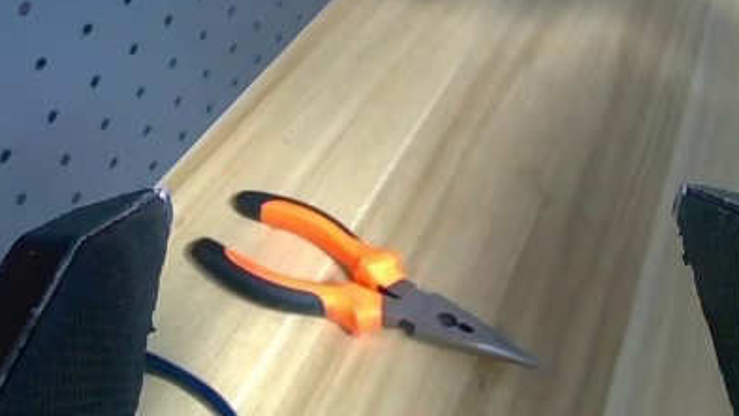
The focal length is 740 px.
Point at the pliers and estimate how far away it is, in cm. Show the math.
Pixel: (380, 296)
Edges: (353, 334), (382, 248)
Span in the image = √((382 − 353)² + (334 − 248)²) = 91 px
True span ≈ 4.2 cm
Depth = focal length × true span / span in the image = 740 × 4.2 / 91 = 34.2 cm
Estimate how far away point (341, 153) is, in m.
0.389
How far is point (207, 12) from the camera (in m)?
0.361
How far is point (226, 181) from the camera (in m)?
0.371
